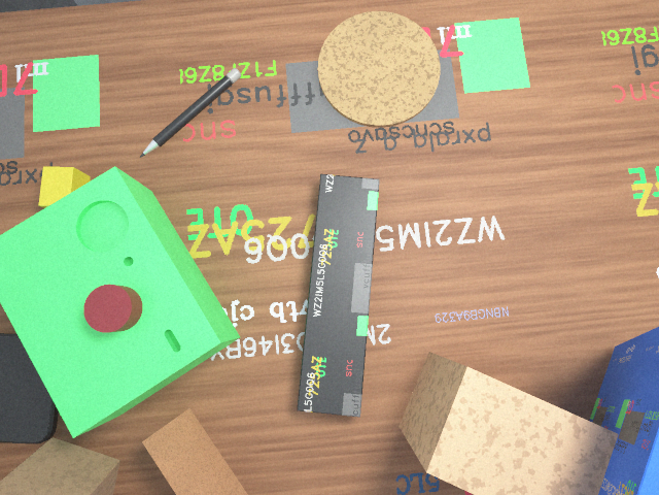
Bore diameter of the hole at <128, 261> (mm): 6
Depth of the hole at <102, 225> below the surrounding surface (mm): 5
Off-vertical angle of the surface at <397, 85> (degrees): 90
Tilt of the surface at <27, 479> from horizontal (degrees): 71
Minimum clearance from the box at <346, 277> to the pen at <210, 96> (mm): 102
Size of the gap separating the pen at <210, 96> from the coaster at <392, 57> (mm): 59
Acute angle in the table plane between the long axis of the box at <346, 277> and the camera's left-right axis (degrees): 85
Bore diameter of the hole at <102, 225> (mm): 32
